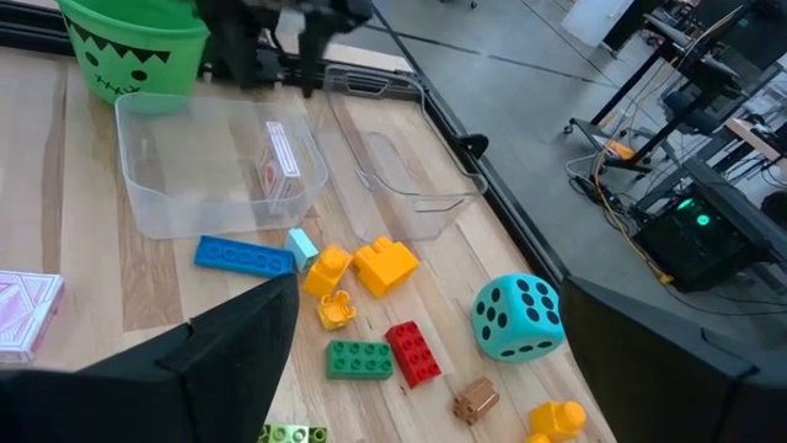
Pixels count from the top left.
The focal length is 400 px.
Identify the larger of the green brick at x=359, y=358 and the blue brick at x=225, y=254.
Answer:
the blue brick
Test: the green brick at x=359, y=358 width greater than 0.018 metres? Answer yes or no.
Answer:
yes
Camera distance of the cyan die at x=518, y=326 (meters)?
Answer:
0.442 metres
